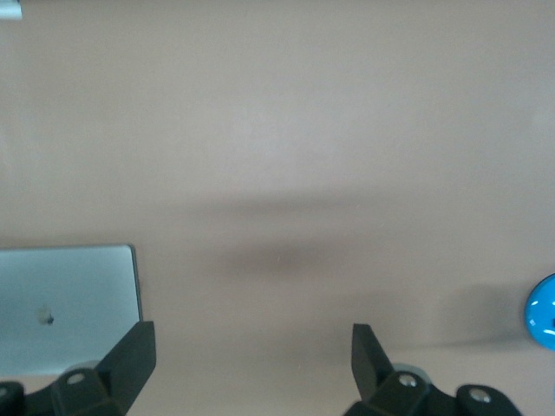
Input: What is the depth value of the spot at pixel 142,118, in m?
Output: That's 0.502 m.
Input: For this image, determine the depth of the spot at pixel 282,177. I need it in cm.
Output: About 51.6 cm from the camera.
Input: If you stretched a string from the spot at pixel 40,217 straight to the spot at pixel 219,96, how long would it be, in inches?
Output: Approximately 13.4 in.
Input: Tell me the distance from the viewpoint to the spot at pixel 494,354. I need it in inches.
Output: Close to 22.0 in.
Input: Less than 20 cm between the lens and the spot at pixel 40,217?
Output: no
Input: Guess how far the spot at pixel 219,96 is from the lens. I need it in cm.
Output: Roughly 49.9 cm from the viewpoint.
